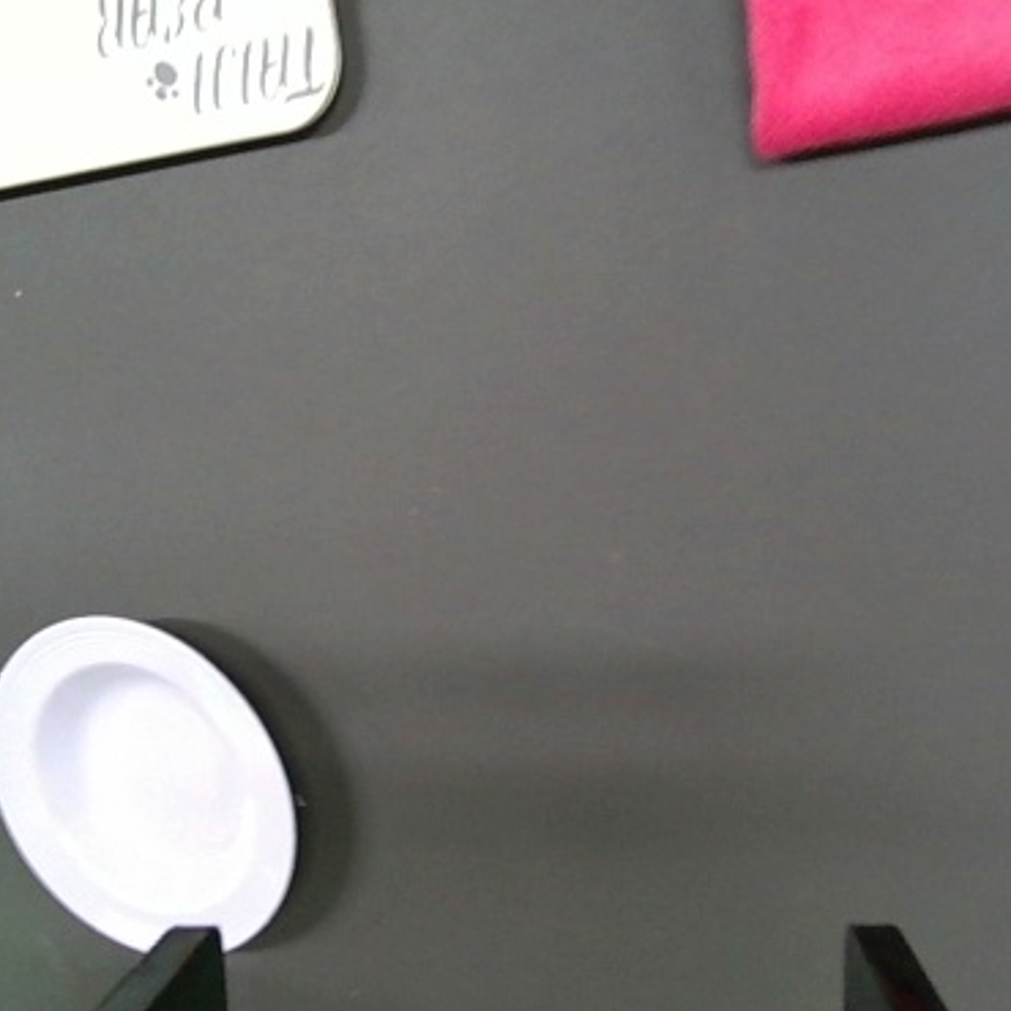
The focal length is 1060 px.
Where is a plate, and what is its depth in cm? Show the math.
Location: (140, 777)
Opposite edges: (11, 657), (272, 918)
Apparent span = sqrt((272 - 11)^2 + (918 - 657)^2) = 369 px
Physical span: about 22.3 cm
Distance = focal length * physical span / apparent span = 1060 * 22.3 / 369 = 64.1 cm
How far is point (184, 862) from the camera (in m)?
0.657
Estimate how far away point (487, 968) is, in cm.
62.1
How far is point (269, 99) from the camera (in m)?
0.524
